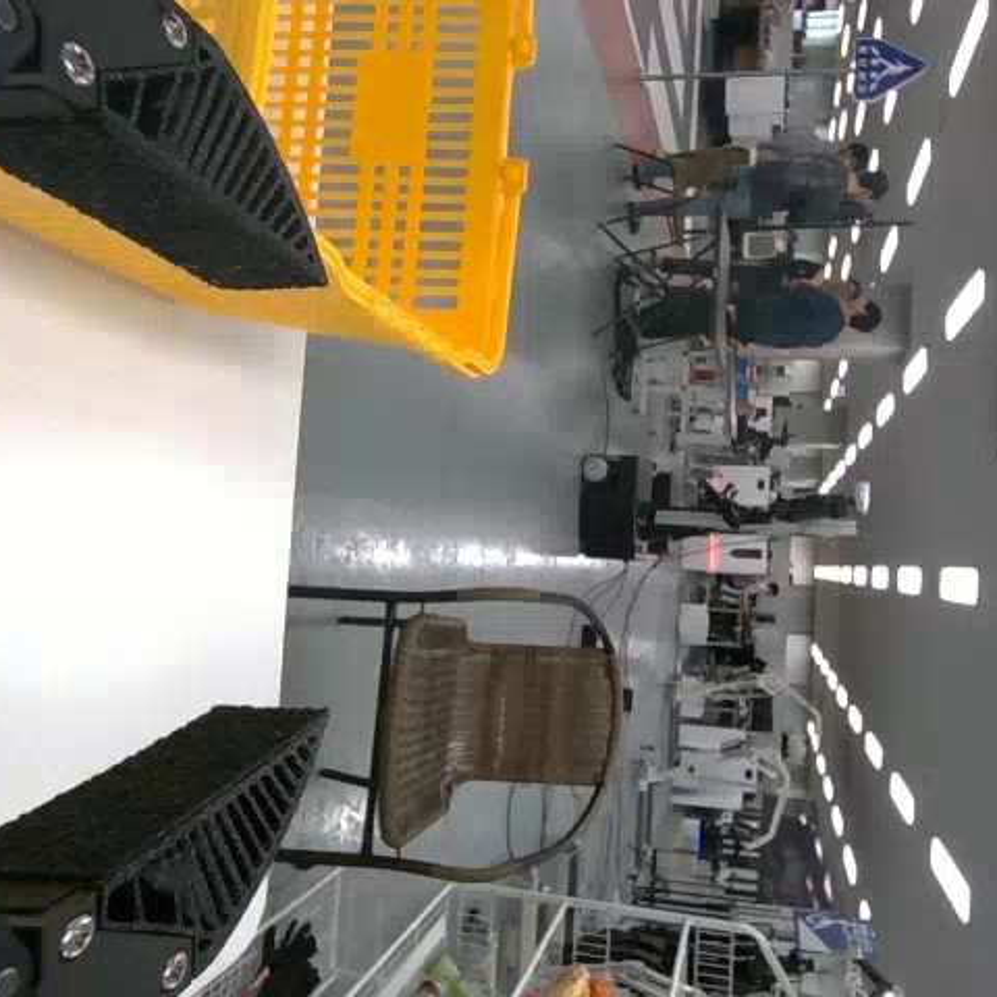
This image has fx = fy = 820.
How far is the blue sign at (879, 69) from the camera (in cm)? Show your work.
Real size ≈ 47.4 cm
Edge pixels: (854, 69), (925, 69)
Size in the image = 925 - 854 = 71 px
Distance from the camera = focal length · real size / size in the image = 820 · 47.4 / 71 = 547.4 cm
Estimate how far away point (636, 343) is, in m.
5.681
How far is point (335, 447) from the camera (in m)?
2.032
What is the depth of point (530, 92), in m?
3.526
